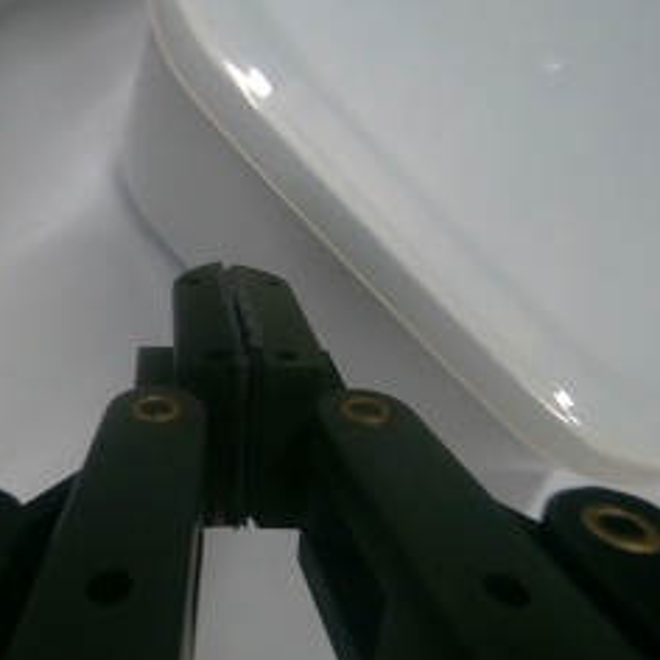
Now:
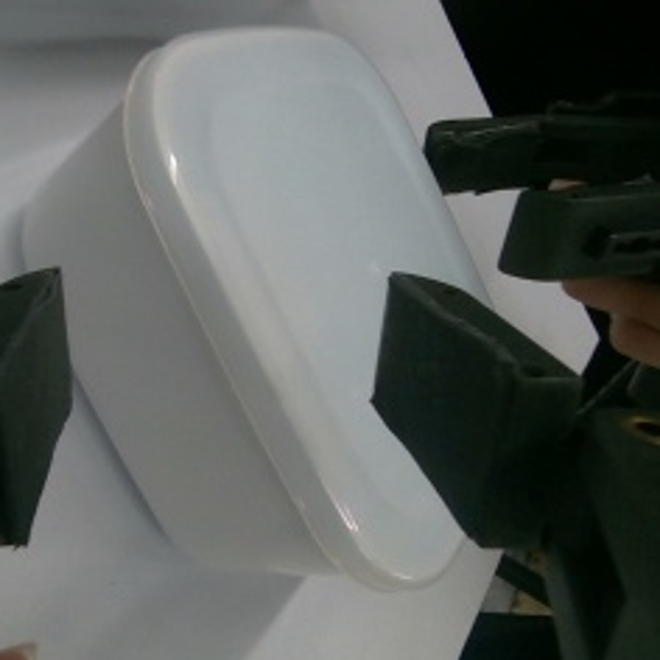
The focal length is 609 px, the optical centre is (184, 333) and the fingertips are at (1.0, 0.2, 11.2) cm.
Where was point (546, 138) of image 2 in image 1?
out of view
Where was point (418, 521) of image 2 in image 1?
out of view
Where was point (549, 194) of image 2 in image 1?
out of view
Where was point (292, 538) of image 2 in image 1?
[502, 440]
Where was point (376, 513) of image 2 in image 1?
[611, 396]
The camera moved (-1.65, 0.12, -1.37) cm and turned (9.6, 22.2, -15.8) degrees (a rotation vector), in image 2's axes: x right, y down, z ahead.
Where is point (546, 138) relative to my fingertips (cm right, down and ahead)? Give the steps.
Same point in image 1: out of view, so can't triangulate
Depth ≈ 20.1 cm
Right of the camera ≈ 12.1 cm
Down from the camera ≈ -6.5 cm
From the fingertips = (right, down, depth) - fingertips = (12.1, -6.5, 20.1) - (1.0, 0.2, 11.2) = (11.1, -6.7, 8.9) cm
Between the fingers? no
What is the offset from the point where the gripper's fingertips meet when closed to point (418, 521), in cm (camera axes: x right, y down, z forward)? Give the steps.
Same point in image 1: out of view, so can't triangulate
Depth ≈ 12.7 cm
Right of the camera = (x - centre x) * depth / focal length = (418 - 184) * 12.7 / 609 = 4.9 cm
Down from the camera = (y - centre y) * depth / focal length = (521 - 333) * 12.7 / 609 = 3.9 cm
From the fingertips = (right, down, depth) - fingertips = (4.9, 3.9, 12.7) - (1.0, 0.2, 11.2) = (3.9, 3.7, 1.5) cm
Between the fingers? no
